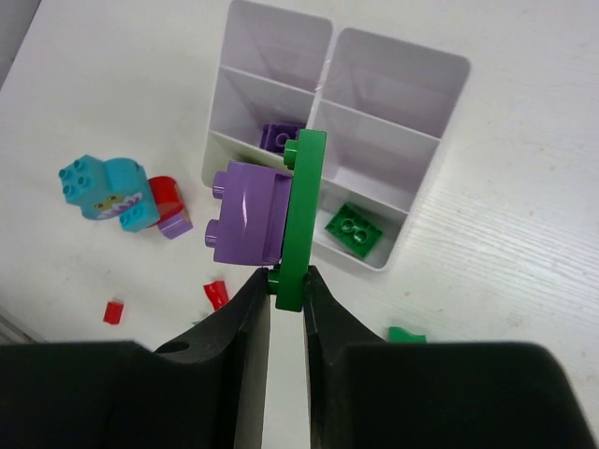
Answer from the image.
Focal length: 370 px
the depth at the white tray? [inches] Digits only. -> 12.4
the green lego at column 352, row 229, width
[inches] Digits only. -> 1.2
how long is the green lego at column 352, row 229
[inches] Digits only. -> 1.8
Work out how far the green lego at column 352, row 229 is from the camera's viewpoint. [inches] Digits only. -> 13.5
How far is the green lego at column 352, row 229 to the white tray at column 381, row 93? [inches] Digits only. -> 4.8
